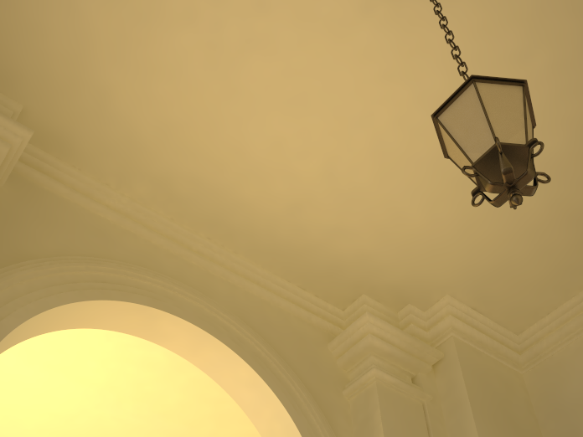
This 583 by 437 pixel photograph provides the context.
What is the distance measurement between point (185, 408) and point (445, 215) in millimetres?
3765

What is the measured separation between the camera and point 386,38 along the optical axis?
5.37 meters

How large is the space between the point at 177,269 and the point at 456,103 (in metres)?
3.29

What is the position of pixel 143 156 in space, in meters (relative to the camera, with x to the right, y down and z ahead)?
(-1.18, -0.49, 5.90)

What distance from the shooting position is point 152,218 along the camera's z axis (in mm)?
6200

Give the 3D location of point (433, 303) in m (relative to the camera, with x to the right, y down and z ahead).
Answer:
(1.36, 0.82, 7.06)

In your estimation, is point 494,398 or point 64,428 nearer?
point 494,398

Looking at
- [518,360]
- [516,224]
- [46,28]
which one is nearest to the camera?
[46,28]

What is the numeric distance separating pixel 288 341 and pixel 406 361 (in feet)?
3.66

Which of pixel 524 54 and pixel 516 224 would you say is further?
pixel 516 224

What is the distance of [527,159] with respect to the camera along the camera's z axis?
3255mm

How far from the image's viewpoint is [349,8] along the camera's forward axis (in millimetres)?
5231

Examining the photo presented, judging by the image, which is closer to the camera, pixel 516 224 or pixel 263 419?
pixel 263 419

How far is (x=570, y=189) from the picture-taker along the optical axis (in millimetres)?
6272

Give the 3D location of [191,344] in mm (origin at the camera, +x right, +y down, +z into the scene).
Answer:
(-805, 1012, 5799)

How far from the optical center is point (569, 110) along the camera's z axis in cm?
580

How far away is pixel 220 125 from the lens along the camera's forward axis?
5755mm

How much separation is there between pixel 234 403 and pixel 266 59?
4227 millimetres

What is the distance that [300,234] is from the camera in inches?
255

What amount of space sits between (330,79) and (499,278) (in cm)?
264

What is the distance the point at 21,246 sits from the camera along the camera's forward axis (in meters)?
5.18

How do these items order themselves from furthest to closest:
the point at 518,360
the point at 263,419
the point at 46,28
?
the point at 518,360
the point at 263,419
the point at 46,28

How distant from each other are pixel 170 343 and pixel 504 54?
3312mm
